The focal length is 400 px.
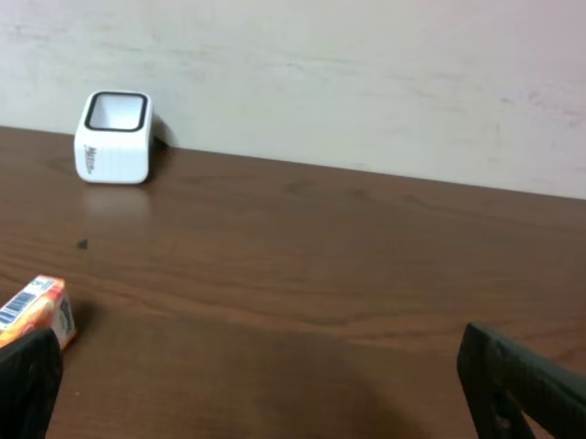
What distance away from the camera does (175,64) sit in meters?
0.528

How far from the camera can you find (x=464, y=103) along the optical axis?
1.775ft

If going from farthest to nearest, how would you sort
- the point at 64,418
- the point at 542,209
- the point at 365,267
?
1. the point at 542,209
2. the point at 365,267
3. the point at 64,418

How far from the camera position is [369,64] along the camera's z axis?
0.520m

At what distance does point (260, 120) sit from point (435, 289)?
326mm

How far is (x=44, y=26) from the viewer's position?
507 millimetres

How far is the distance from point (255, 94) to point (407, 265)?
0.999 ft

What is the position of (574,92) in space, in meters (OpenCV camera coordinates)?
(0.352, -0.161, 0.530)

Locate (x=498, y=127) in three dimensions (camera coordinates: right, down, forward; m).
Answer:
(0.273, -0.123, 0.556)

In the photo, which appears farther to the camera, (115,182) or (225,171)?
(225,171)

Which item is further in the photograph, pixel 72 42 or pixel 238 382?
pixel 72 42

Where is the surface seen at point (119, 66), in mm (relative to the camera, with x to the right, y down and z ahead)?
(-244, -215, 531)

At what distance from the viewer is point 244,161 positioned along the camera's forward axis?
1.895 ft

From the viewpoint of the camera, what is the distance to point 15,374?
2.76 inches

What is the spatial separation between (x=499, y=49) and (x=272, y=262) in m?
0.388

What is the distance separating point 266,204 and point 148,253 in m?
0.161

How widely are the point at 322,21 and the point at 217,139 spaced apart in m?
0.213

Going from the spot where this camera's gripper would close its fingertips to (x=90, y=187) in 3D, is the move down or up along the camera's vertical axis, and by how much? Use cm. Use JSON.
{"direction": "up", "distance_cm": 7.4}

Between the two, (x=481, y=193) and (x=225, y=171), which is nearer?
(x=225, y=171)

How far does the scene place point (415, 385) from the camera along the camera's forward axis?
0.292m

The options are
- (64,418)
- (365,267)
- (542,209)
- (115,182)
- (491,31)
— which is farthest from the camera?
(542,209)

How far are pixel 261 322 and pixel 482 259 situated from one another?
261 millimetres

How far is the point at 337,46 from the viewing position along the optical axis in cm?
51.1

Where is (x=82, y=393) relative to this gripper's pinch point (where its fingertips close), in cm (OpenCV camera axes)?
(-12.8, 7.9, 15.1)

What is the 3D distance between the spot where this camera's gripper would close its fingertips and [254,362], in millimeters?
206

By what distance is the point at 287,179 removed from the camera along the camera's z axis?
0.544 meters

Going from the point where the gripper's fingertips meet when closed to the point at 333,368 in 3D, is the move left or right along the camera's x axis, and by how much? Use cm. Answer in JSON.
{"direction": "right", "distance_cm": 3.9}
